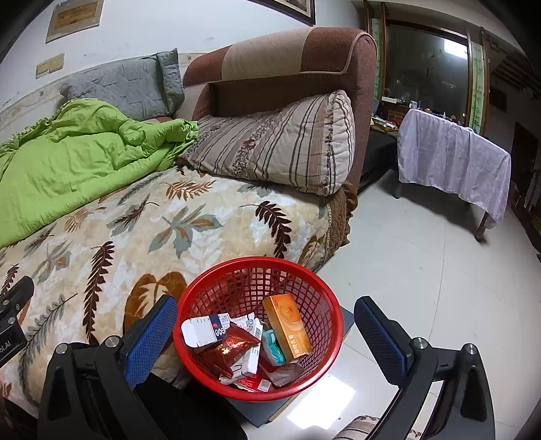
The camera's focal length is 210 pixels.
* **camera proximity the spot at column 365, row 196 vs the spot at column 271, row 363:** spot at column 271, row 363
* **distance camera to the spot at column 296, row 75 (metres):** 0.561
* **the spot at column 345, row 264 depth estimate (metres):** 0.919
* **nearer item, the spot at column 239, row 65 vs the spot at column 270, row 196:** spot at column 270, row 196
